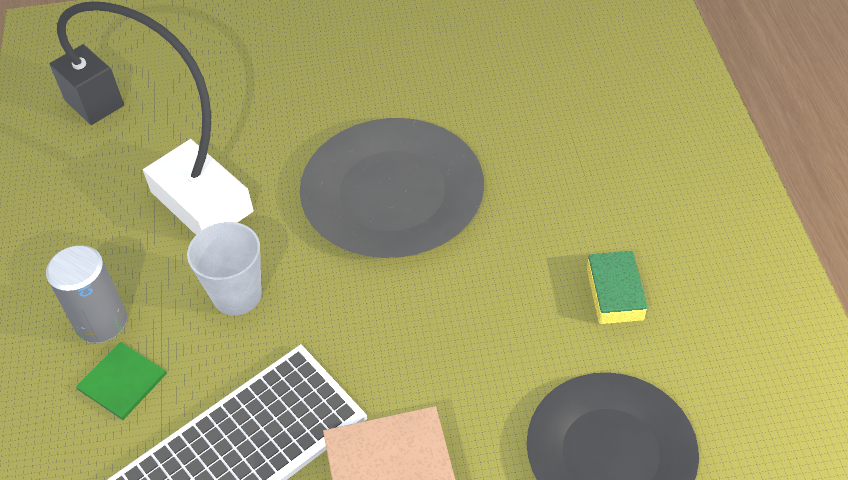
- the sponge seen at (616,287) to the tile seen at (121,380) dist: 0.6 meters.
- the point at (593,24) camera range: 1.7 meters.
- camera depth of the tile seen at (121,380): 1.3 meters.
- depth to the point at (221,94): 1.6 meters.
